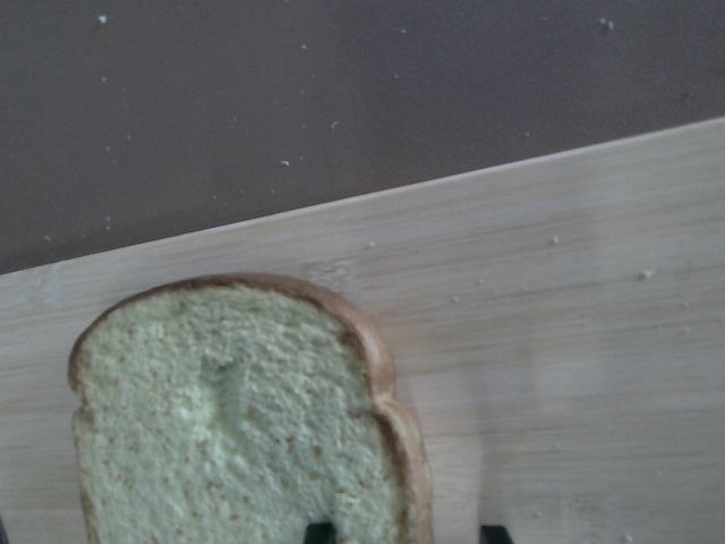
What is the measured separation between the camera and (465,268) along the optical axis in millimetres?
150

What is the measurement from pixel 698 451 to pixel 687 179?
0.071 metres

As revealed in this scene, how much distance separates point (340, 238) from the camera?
0.160 meters

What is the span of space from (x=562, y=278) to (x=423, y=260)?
0.126 ft

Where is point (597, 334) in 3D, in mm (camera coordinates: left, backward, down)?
(-63, -142, 17)

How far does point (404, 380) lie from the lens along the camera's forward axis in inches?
6.17

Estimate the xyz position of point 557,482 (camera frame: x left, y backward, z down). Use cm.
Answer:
(-5.5, -14.8, 6.0)

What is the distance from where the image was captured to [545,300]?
0.144 m

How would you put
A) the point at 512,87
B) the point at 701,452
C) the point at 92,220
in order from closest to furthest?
the point at 701,452, the point at 512,87, the point at 92,220

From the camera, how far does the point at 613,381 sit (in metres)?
0.142

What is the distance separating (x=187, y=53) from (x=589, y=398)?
0.174 meters

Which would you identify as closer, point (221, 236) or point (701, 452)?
point (701, 452)

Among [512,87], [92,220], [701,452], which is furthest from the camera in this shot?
[92,220]

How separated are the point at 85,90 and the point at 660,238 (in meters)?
0.205

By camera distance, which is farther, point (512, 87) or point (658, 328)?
point (512, 87)

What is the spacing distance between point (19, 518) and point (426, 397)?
17.3 centimetres

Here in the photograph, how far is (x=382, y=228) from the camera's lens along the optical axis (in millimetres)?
156

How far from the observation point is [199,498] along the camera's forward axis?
6.36 inches

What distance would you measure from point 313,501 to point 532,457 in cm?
6.4

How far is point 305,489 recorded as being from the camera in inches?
5.93

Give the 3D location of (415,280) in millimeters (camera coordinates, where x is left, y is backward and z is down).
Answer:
(-15, -154, 3)

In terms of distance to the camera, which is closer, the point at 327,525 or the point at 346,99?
the point at 327,525

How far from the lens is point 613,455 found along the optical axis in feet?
0.470
